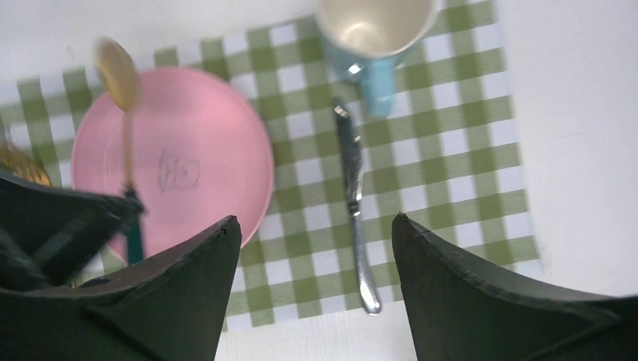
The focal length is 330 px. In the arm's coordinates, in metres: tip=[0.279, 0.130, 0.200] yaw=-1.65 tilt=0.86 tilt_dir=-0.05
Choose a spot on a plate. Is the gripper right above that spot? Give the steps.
Plate: pixel (202, 158)
Spot straight below the gripper: (323, 195)
Gap right in the image ≈ -0.121 m
Gap up in the image ≈ 0.038 m
Image right, in the arm's axes = (cos(yaw), sin(yaw)) = (cos(-1.65), sin(-1.65)) = (-0.079, -0.997)
Image up, in the arm's axes = (-sin(yaw), cos(yaw)) = (0.997, -0.079)
Move = gap right * image right + gap up * image up = -0.121 * (-0.079, -0.997) + 0.038 * (0.997, -0.079) = (0.047, 0.118) m
Goal = tip + move = (0.279, 0.130) + (0.047, 0.118) = (0.326, 0.248) m
Length of the move = sqrt(0.047^2 + 0.118^2) = 0.127 m
Lined up (within 0.02 m)? 0.127 >= 0.02, so no
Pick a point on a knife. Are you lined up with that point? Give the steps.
Knife: pixel (348, 137)
Spot straight below the gripper: (323, 195)
Gap right in the image ≈ 0.025 m
Gap up in the image ≈ 0.059 m
Image right, in the arm's axes = (cos(yaw), sin(yaw)) = (cos(-1.65), sin(-1.65)) = (-0.079, -0.997)
Image up, in the arm's axes = (-sin(yaw), cos(yaw)) = (0.997, -0.079)
Move = gap right * image right + gap up * image up = 0.025 * (-0.079, -0.997) + 0.059 * (0.997, -0.079) = (0.057, -0.030) m
Goal = tip + move = (0.279, 0.130) + (0.057, -0.030) = (0.336, 0.100) m
Length of the move = sqrt(0.057^2 + (-0.030)^2) = 0.064 m
Lined up (within 0.02 m)? 0.064 >= 0.02, so no
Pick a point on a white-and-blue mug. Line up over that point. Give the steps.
White-and-blue mug: pixel (373, 29)
Spot straight below the gripper: (323, 195)
Gap right in the image ≈ 0.048 m
Gap up in the image ≈ 0.162 m
Image right, in the arm's axes = (cos(yaw), sin(yaw)) = (cos(-1.65), sin(-1.65)) = (-0.079, -0.997)
Image up, in the arm's axes = (-sin(yaw), cos(yaw)) = (0.997, -0.079)
Move = gap right * image right + gap up * image up = 0.048 * (-0.079, -0.997) + 0.162 * (0.997, -0.079) = (0.158, -0.061) m
Goal = tip + move = (0.279, 0.130) + (0.158, -0.061) = (0.437, 0.069) m
Length of the move = sqrt(0.158^2 + (-0.061)^2) = 0.169 m
Lined up before the move (within 0.02 m)? 0.169 >= 0.02, so no
